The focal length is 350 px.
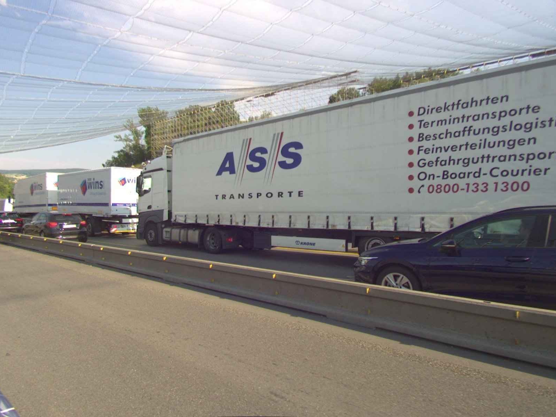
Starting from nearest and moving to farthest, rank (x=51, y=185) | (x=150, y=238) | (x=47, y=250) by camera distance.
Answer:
(x=47, y=250)
(x=150, y=238)
(x=51, y=185)

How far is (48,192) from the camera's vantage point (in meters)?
22.7

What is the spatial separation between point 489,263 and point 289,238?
5.62 m

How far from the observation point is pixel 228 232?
36.7 ft

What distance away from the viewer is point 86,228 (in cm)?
1450

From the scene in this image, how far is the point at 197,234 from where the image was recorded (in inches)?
470

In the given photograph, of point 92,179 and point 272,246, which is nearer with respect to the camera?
point 272,246

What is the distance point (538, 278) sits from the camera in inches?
164

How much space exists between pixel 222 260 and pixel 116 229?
388 inches

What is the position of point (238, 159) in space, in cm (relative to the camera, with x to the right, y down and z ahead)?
(-125, -149, 1073)

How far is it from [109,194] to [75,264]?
27.7 feet

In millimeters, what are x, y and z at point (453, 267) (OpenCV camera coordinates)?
(2269, 745, 4688)

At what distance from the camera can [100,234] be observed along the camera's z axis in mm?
18576

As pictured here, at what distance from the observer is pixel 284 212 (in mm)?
9607

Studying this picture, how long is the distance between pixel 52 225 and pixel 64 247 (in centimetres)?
373

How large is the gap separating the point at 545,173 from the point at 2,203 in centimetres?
4121

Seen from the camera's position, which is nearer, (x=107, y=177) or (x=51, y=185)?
(x=107, y=177)

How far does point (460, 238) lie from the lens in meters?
4.81

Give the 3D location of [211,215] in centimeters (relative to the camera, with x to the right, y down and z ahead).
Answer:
(-222, 23, 1139)

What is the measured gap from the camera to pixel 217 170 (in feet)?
37.1

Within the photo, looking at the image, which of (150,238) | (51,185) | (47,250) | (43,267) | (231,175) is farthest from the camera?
(51,185)

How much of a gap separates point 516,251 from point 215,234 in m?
8.55

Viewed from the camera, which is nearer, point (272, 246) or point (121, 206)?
point (272, 246)
